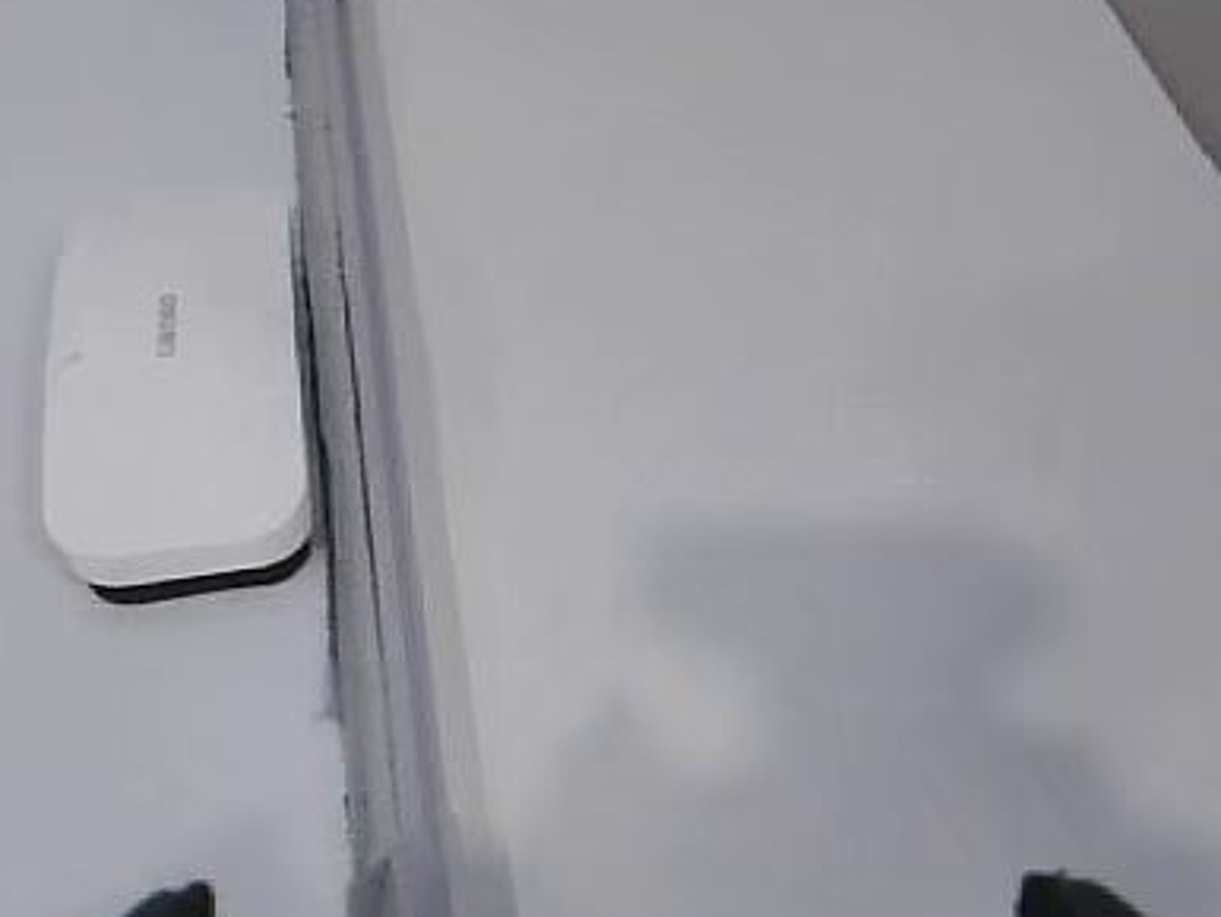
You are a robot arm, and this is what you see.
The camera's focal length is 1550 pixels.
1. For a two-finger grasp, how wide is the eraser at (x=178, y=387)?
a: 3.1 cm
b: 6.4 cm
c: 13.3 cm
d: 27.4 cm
b
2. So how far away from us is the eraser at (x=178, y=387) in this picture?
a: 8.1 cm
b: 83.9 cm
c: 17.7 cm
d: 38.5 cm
d
